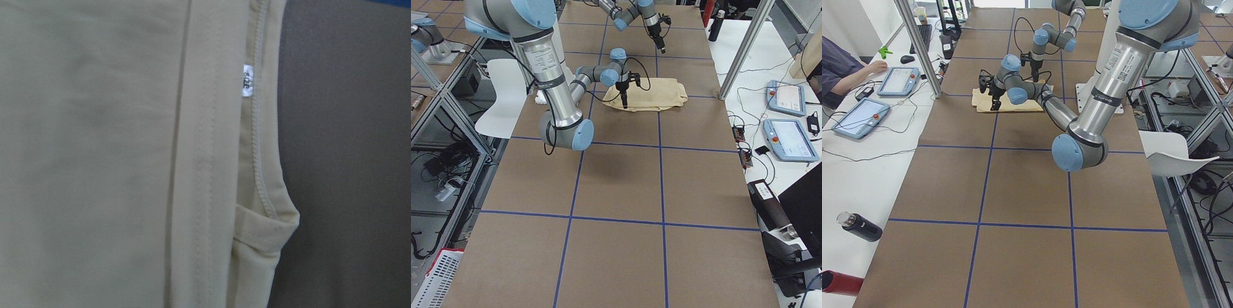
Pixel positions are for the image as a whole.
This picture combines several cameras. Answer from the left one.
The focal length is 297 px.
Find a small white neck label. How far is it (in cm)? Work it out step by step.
Position in the image: (246, 81)
Opposite edges: (247, 97), (248, 65)
Apparent size = √((248 − 247)² + (97 − 65)²) = 32 px
Actual size ≈ 2.0 cm
Depth = focal length × actual size / apparent size = 297 × 2.0 / 32 = 18.6 cm
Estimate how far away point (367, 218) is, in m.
0.177
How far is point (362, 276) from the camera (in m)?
0.172
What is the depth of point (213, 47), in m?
0.174
